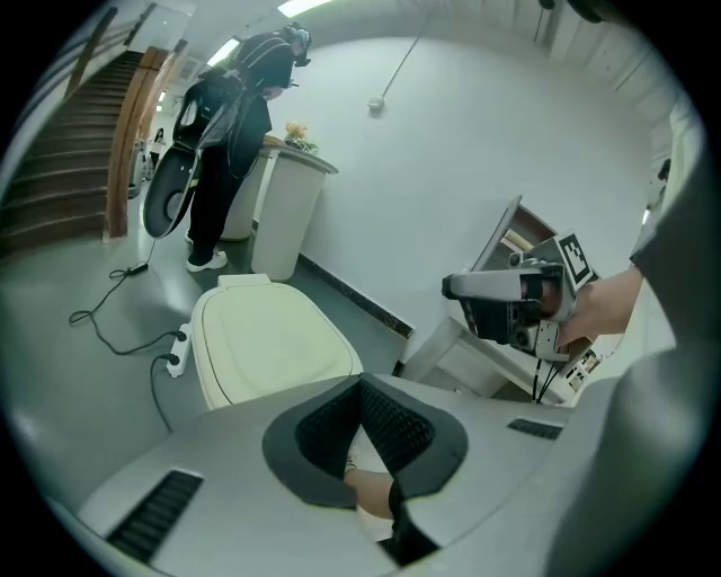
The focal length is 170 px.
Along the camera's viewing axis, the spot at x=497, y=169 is 703 millimetres out.
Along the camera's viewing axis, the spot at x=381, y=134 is 930 millimetres out.
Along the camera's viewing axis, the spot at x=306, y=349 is 240 millimetres out.
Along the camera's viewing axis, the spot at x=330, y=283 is 1354 millimetres out.
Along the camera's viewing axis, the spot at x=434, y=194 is 899 millimetres out.
